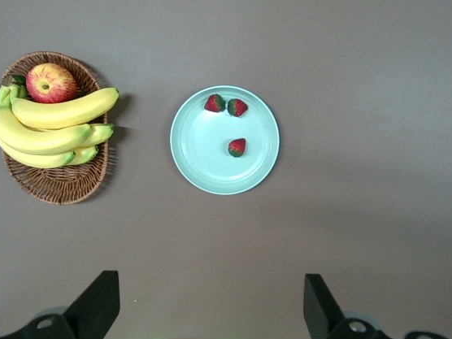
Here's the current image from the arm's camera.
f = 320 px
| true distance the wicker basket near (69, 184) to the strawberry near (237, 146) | 0.343 metres |
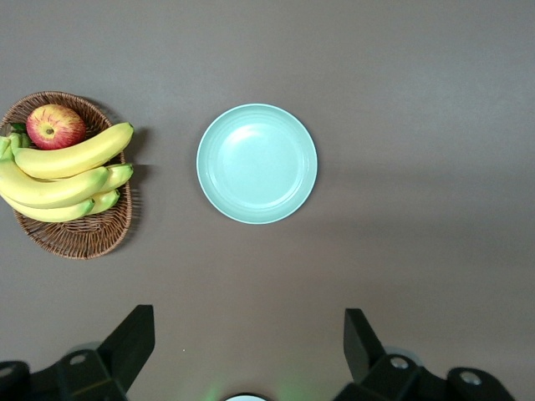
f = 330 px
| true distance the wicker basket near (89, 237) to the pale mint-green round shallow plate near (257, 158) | 0.332 metres |
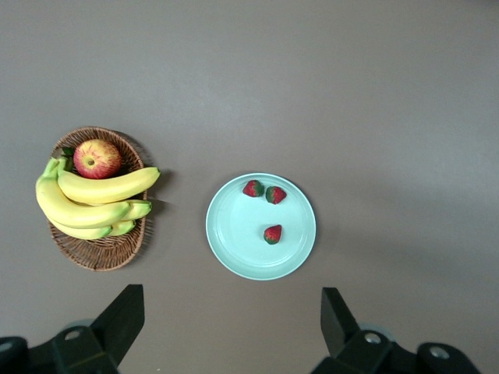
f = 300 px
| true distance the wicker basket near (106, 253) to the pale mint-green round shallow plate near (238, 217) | 0.280 metres |
